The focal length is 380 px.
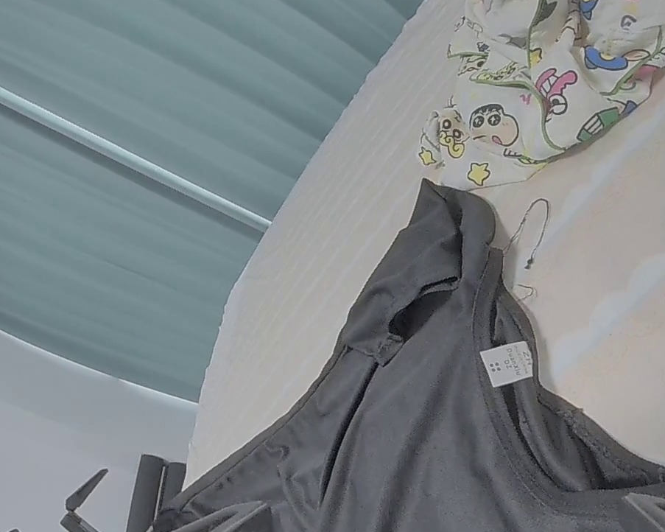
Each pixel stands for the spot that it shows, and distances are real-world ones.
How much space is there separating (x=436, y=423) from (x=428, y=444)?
0.050ft

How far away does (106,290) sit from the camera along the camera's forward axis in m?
2.084

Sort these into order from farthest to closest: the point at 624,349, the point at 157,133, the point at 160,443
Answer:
the point at 160,443 > the point at 157,133 > the point at 624,349

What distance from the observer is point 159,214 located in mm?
1824

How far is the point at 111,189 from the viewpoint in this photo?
5.714ft

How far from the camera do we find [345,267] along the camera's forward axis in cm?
52.4

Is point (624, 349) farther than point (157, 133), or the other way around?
point (157, 133)

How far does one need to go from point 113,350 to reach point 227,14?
202.3cm

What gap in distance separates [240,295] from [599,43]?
4.264 ft

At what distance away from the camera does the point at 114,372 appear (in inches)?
97.22

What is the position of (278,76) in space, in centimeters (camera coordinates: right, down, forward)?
(-23.6, -74.6, 148.7)

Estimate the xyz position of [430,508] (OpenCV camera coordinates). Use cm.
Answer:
(5.3, 14.6, 19.8)

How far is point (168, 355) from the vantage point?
7.832 ft

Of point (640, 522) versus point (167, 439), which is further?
point (167, 439)

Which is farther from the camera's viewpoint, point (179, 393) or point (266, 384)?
point (179, 393)

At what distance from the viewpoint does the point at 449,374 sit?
0.230 m

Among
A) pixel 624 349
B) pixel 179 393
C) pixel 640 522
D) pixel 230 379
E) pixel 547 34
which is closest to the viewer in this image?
pixel 640 522

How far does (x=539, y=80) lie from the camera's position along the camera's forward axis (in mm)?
233

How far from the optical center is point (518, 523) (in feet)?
0.448

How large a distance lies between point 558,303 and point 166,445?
2.730m

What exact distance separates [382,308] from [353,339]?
2.13 inches

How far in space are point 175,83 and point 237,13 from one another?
0.364 meters

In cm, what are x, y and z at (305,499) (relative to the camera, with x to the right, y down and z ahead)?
(-3.6, 22.6, 34.0)
